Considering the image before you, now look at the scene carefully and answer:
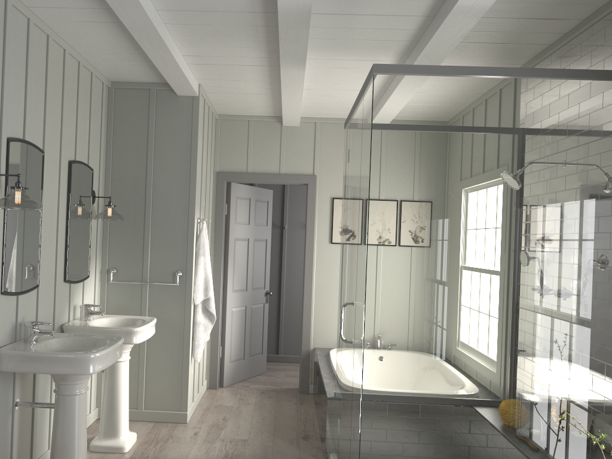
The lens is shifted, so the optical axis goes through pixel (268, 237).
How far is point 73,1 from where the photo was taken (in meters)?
2.87

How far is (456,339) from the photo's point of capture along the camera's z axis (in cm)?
243

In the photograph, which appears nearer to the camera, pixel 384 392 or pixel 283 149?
pixel 384 392

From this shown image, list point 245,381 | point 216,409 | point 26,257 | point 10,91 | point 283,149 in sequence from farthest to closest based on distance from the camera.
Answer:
point 245,381 → point 283,149 → point 216,409 → point 26,257 → point 10,91

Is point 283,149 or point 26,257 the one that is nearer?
point 26,257

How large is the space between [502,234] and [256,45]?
1.95 metres

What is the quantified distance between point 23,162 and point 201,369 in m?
2.75

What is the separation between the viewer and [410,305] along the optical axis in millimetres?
2435

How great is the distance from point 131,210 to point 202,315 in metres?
1.07

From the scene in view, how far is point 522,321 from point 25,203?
2.45 metres

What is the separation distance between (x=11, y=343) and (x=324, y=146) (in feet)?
11.4

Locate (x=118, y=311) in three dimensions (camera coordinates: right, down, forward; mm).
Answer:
(-1242, 610, 4360)

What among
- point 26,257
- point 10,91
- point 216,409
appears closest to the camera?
point 10,91

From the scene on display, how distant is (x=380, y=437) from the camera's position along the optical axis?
2436 mm

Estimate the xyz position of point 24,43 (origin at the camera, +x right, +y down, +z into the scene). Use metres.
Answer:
(-1.38, -1.09, 2.98)

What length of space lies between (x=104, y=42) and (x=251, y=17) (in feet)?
3.59

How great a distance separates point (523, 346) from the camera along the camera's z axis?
7.92 ft

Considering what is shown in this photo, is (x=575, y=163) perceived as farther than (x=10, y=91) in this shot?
No

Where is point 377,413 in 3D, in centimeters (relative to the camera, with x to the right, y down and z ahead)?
(50, 81, 244)

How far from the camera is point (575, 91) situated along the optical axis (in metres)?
2.41

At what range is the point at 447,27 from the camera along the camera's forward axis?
9.12 feet

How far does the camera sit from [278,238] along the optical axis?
6647 mm

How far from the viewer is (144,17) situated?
2800 millimetres
